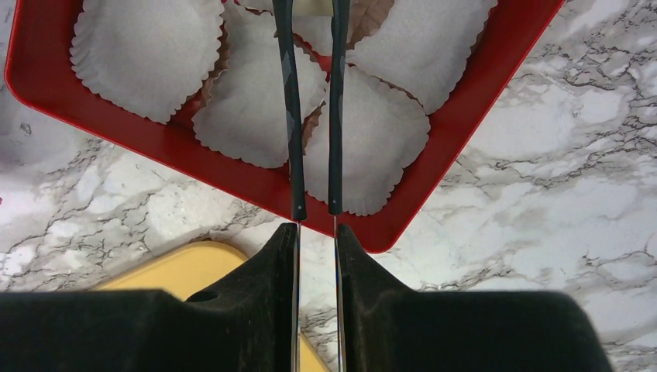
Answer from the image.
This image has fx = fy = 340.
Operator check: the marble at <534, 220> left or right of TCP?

Right

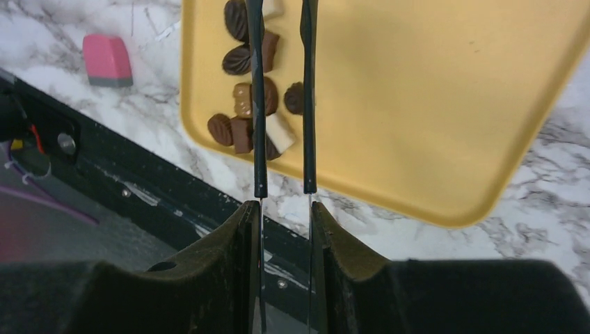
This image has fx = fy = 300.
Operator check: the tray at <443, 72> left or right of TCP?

Right

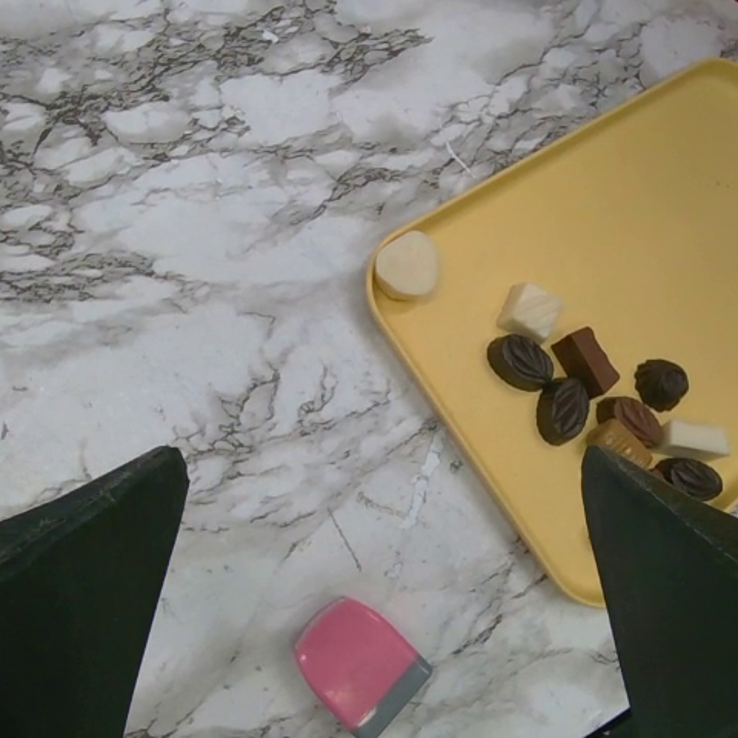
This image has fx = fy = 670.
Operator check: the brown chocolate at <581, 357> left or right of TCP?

Right

